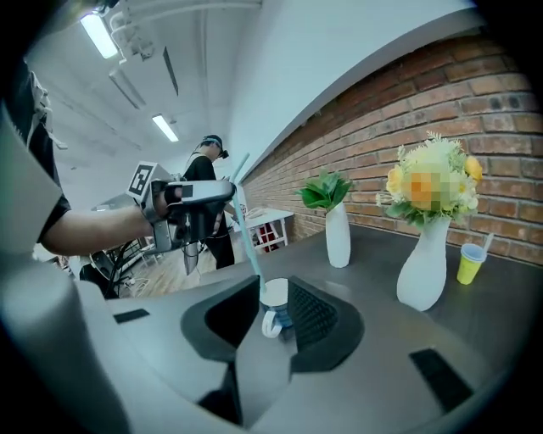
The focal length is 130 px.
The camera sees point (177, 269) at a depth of 2.10m.
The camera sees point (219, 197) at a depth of 0.18m.
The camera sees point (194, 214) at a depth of 0.21m.
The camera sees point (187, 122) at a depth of 2.42m.
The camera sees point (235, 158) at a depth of 2.97m.
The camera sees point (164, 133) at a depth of 2.54m.
